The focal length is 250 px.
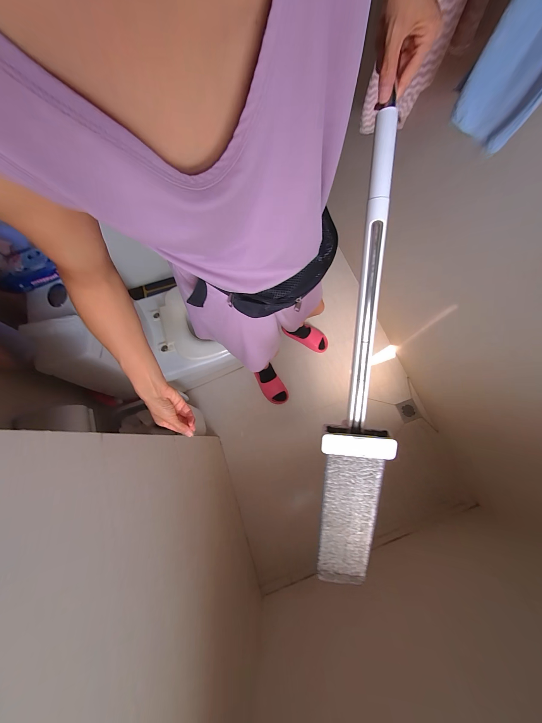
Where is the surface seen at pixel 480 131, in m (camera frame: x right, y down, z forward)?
(0.422, -0.461, 0.497)

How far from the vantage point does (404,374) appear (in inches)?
50.10

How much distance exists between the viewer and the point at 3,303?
64.5 centimetres

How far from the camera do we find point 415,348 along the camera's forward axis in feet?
4.004

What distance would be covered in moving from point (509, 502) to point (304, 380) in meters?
1.012

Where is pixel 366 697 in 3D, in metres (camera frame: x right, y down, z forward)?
(0.422, 1.484, 1.091)

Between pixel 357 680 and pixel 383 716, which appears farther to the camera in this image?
pixel 357 680

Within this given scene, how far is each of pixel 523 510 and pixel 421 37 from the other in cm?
149.0

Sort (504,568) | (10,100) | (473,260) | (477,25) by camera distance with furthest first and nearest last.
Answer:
(504,568), (473,260), (477,25), (10,100)

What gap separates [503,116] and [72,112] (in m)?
0.711

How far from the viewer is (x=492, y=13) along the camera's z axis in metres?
0.535

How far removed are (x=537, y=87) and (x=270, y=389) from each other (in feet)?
3.577

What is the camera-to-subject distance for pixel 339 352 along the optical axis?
128.6 centimetres

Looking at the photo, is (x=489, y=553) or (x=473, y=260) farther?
(x=489, y=553)

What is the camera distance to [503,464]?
1088 mm

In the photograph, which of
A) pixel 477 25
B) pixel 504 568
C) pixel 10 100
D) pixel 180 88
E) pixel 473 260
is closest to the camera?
pixel 10 100

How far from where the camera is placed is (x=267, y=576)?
1002 mm

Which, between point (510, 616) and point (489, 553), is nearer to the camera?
point (510, 616)

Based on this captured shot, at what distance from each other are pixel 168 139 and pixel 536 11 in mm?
646

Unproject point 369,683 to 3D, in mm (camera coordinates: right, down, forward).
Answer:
(445, 1452, 1115)

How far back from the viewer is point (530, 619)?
926 millimetres

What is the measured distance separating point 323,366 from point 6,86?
1.255m

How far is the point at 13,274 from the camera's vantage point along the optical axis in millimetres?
602
